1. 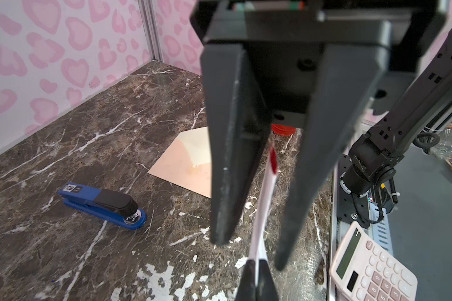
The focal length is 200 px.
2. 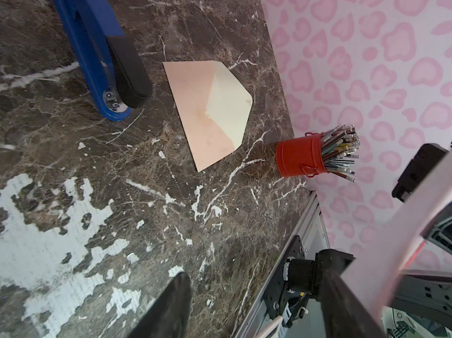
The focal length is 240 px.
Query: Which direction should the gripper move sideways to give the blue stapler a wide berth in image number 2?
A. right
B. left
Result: A
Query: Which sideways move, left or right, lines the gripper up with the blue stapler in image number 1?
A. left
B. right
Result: A
